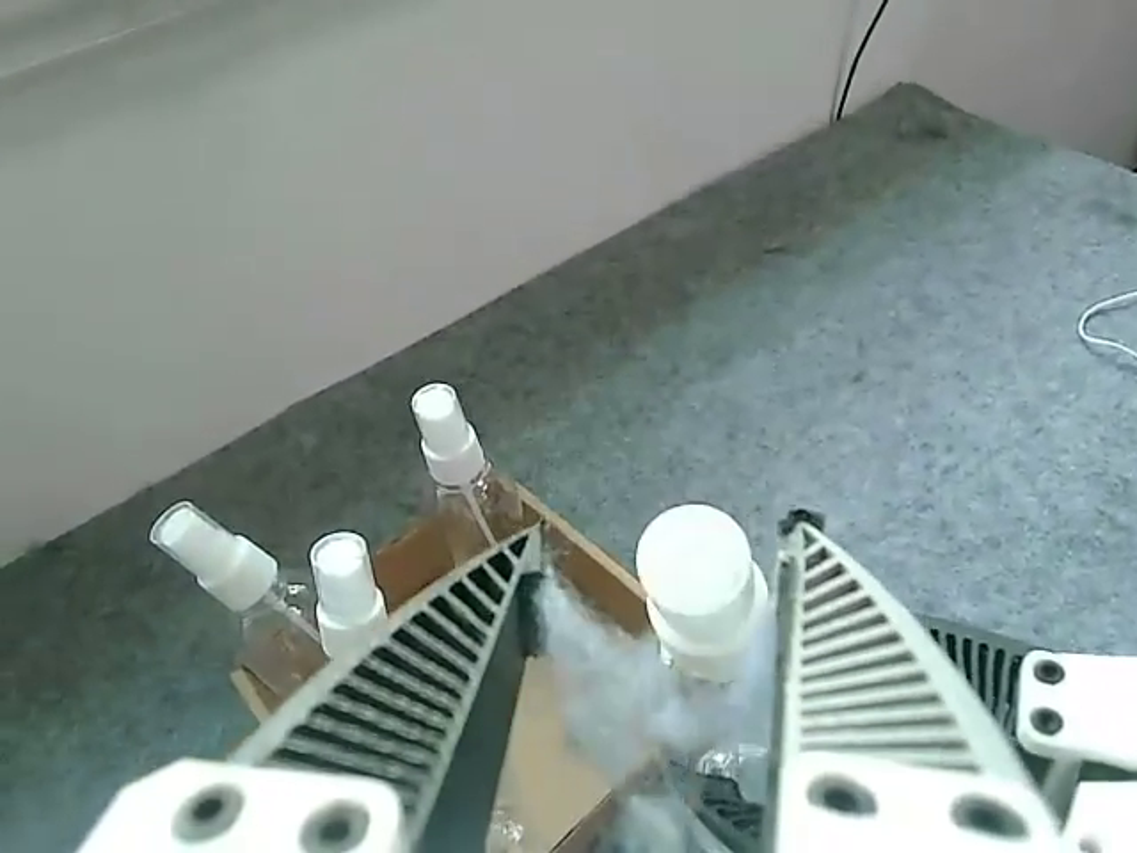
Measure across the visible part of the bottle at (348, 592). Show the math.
Physical size ≈ 1.7 cm
Endpoints: (319, 598), (375, 587)
Apparent size = √((375 - 319)² + (598 - 587)²) = 57 px
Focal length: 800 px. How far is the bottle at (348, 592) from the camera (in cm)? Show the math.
Distance = focal length × physical size / apparent size = 800 × 1.7 / 57 = 23.9 cm
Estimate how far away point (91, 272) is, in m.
0.40
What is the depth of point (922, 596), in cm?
37.4
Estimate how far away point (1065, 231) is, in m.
0.54
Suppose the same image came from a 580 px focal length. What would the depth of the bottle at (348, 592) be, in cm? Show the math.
Distance = focal length × physical size / apparent size = 580 × 1.7 / 57 = 17.3 cm
